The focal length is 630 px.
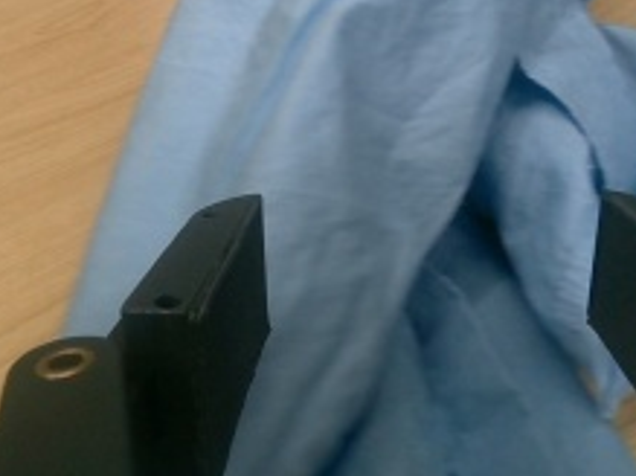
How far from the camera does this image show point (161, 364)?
0.07m

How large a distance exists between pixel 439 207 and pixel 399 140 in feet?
0.07

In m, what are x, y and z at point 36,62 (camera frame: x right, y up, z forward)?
(-0.129, 0.081, 0.296)

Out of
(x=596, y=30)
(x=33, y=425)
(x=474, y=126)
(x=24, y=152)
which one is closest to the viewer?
(x=33, y=425)

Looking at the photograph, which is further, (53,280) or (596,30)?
(53,280)

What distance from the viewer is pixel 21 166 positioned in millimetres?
258

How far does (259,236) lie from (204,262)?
0.70 inches

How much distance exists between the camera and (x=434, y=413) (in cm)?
17.5

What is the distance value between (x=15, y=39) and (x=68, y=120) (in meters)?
0.07

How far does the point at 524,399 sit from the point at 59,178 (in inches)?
7.45

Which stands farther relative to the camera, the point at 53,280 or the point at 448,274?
the point at 53,280

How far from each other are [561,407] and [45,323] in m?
0.16

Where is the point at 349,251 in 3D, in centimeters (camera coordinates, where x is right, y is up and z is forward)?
(0.7, -0.3, 13.9)

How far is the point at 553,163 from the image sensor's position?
0.17 meters

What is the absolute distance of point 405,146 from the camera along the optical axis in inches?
6.27

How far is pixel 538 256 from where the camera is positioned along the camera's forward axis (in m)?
0.17

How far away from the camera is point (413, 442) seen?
164mm

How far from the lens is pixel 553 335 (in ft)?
0.58

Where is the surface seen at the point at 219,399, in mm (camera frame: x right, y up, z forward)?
(-12, -20, 79)

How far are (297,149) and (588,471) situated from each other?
111mm

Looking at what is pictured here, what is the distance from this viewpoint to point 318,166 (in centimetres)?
14.2

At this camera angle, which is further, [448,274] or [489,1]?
[448,274]

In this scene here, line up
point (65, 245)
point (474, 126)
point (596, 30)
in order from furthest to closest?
point (65, 245), point (596, 30), point (474, 126)
